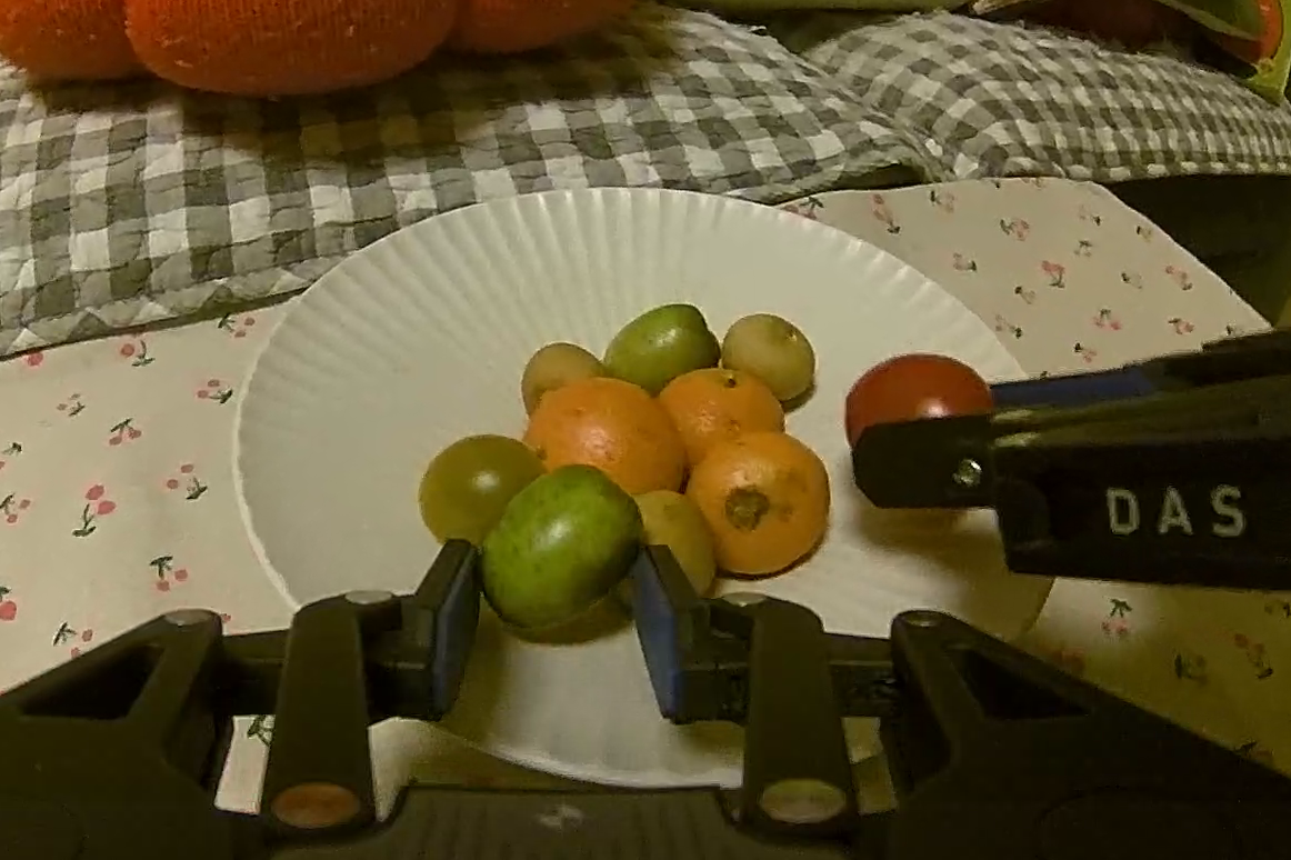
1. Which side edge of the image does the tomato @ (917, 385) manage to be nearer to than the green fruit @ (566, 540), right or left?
right
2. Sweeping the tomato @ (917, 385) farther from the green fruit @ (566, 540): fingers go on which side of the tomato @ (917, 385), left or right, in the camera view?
left
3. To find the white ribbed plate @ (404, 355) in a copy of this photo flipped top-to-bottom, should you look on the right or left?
left
